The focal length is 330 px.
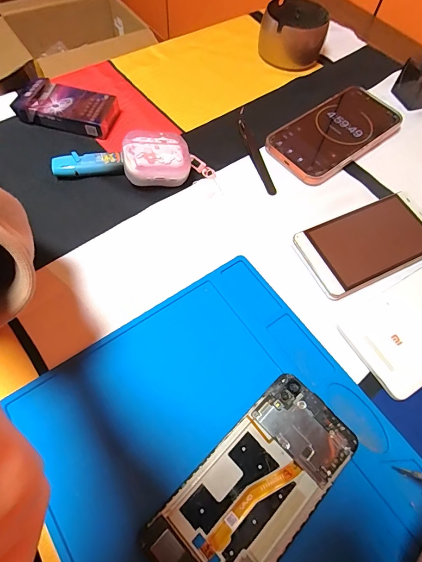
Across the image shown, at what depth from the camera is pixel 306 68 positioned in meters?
0.45

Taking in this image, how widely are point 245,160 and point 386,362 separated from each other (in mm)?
246

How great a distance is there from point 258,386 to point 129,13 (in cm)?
107.5

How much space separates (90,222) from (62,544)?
0.25 meters

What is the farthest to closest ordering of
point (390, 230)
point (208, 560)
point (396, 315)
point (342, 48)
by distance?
point (342, 48), point (390, 230), point (396, 315), point (208, 560)

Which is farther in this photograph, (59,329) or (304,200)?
(304,200)

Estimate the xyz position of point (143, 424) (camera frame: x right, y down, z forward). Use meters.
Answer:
(-0.049, 0.105, 0.245)

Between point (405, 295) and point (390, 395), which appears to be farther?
point (405, 295)

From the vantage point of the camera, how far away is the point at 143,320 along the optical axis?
0.28 m

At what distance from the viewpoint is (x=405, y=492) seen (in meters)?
0.23

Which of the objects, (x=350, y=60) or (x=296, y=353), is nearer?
(x=296, y=353)

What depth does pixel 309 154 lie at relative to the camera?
36.6 centimetres

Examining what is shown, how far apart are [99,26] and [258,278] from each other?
1003 millimetres

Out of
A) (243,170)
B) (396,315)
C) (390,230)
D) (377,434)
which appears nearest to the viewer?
(377,434)

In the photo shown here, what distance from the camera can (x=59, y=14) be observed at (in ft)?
2.86

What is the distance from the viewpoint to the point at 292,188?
35.3 centimetres

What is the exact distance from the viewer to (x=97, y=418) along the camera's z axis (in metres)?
0.24

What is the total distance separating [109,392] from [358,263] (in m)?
0.24

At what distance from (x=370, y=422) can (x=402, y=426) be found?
27 millimetres

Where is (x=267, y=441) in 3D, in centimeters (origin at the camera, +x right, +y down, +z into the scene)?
(4.1, 11.5, 23.8)

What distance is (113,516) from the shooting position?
8.53 inches

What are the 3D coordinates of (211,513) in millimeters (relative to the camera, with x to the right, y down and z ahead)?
(0, 152, 218)

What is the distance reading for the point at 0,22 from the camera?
79.0cm
